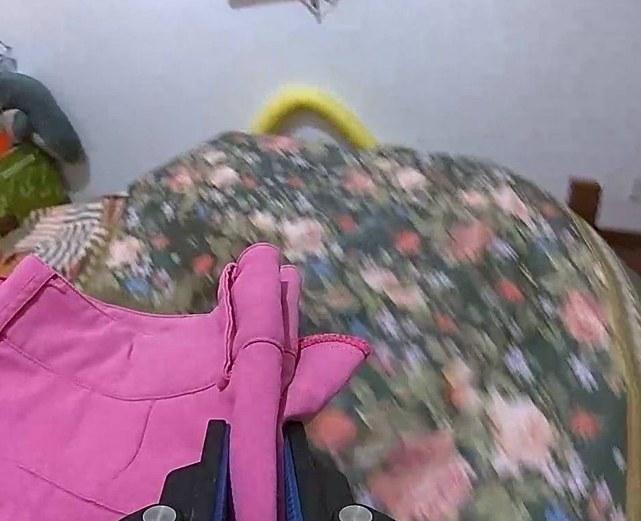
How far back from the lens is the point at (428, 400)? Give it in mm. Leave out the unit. 257
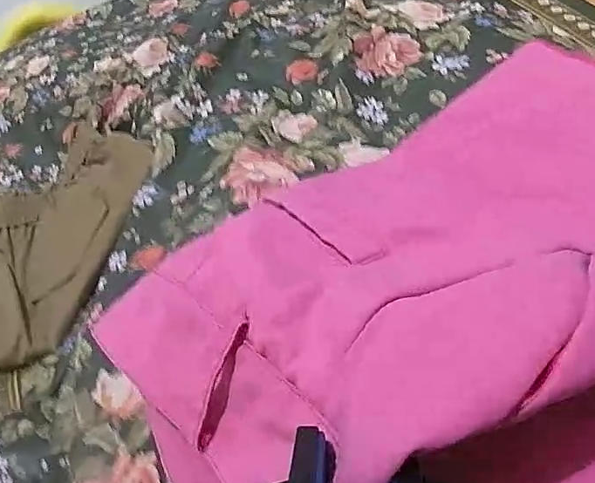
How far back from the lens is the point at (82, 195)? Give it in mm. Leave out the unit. 479
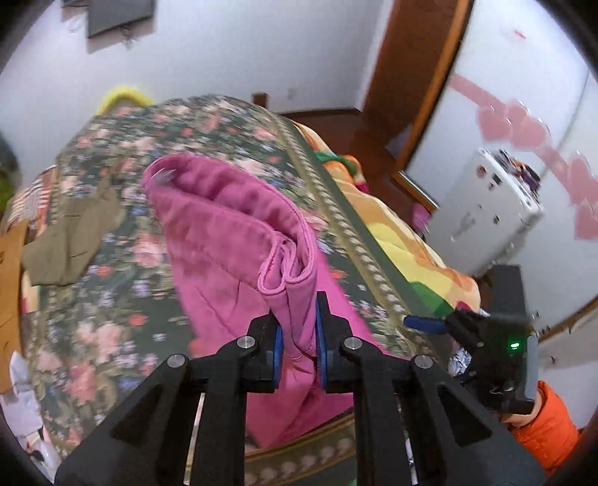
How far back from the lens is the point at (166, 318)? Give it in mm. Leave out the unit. 217
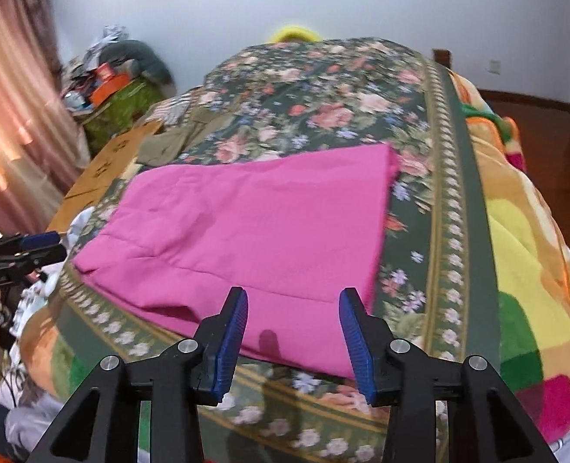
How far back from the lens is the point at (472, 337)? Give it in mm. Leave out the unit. 150
